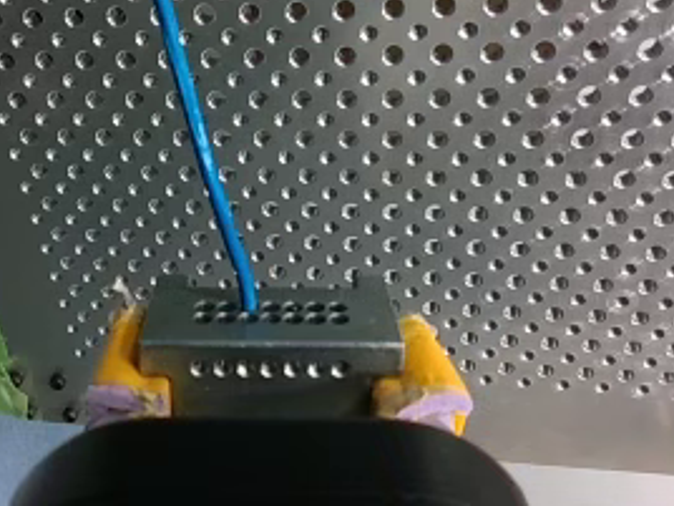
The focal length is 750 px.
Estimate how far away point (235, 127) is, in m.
0.353
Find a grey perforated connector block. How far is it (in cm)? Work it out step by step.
Position in the image: (290, 361)
Endpoints: (141, 346), (400, 349)
Apparent size = √((400 − 141)² + (349 − 346)²) = 259 px
Physical size ≈ 4.0 cm
Distance from the camera = focal length × physical size / apparent size = 750 × 4.0 / 259 = 11.6 cm
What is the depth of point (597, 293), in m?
0.369
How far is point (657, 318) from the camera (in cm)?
37.1
